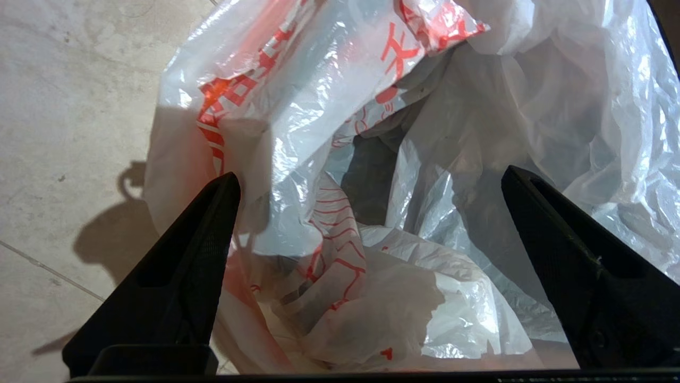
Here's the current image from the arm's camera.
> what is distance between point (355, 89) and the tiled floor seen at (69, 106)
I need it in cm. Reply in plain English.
The 3D distance between point (355, 89) and the tiled floor seen at (69, 106) comes to 33.0 centimetres.
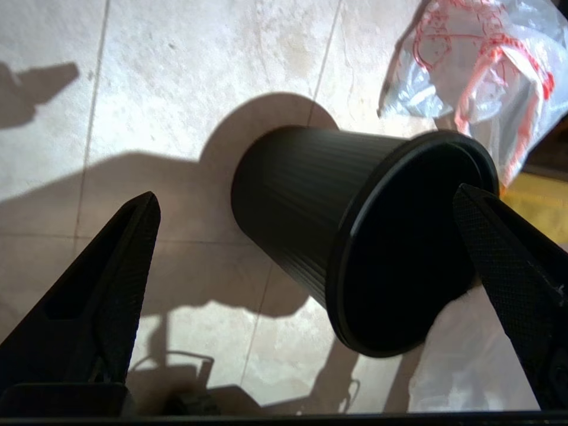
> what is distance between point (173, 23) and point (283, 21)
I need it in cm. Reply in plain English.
The 3D distance between point (173, 23) and point (283, 21) comes to 15.8 centimetres.
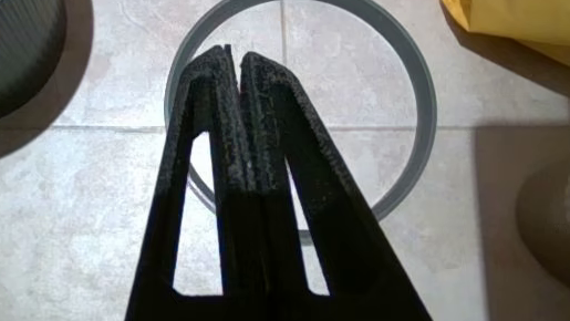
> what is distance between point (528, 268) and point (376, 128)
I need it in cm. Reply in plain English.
The 3D distance between point (528, 268) and point (376, 128) comes to 18.4 centimetres.
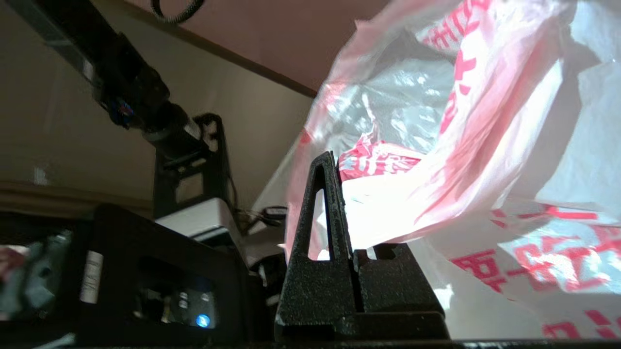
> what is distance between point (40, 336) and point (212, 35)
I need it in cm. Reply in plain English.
The 3D distance between point (40, 336) and point (212, 35) comes to 57.4 centimetres.
